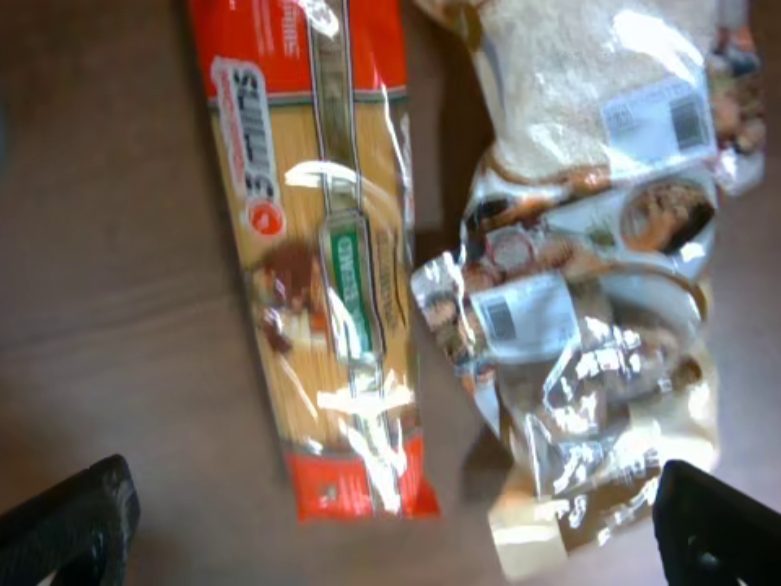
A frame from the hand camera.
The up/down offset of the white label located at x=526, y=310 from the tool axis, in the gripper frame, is 5.1 centimeters down.
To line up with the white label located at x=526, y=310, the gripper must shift right.
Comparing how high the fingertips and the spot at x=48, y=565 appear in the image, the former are higher.
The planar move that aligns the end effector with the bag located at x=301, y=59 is 3.9 centimeters left and 6.8 centimeters up.
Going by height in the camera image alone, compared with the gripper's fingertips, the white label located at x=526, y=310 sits higher.
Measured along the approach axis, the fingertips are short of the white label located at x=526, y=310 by 17.3 centimeters.
